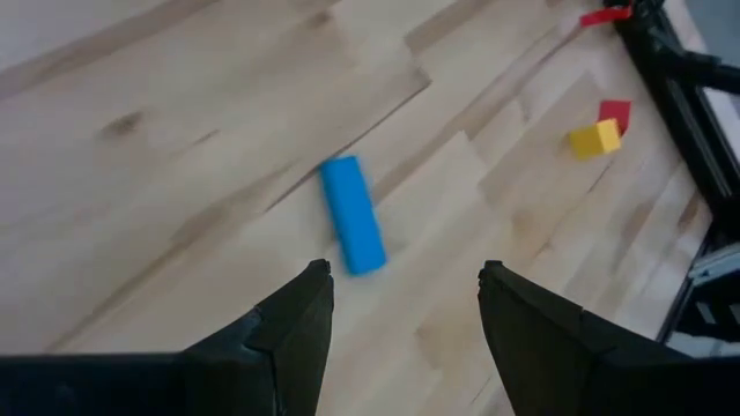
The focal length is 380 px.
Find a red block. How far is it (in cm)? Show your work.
Position in the image: (615, 109)
Edges: (599, 114), (630, 118)
Size in the image = √((630 - 599)² + (118 - 114)²) = 31 px
Actual size ≈ 3.2 cm
Distance from the camera = focal length × actual size / size in the image = 380 × 3.2 / 31 = 39.2 cm
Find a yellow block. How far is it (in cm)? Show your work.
Position in the image: (594, 140)
Edges: (592, 126), (599, 154)
Size in the image = √((599 - 592)² + (154 - 126)²) = 29 px
Actual size ≈ 2.7 cm
Distance from the camera = focal length × actual size / size in the image = 380 × 2.7 / 29 = 35.4 cm
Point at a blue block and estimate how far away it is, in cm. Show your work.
Position in the image: (345, 186)
Edges: (337, 159), (369, 271)
Size in the image = √((369 - 337)² + (271 - 159)²) = 116 px
Actual size ≈ 7.5 cm
Distance from the camera = focal length × actual size / size in the image = 380 × 7.5 / 116 = 24.6 cm
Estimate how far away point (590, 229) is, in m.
0.371
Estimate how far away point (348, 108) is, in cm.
26.4
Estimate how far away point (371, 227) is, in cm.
24.5
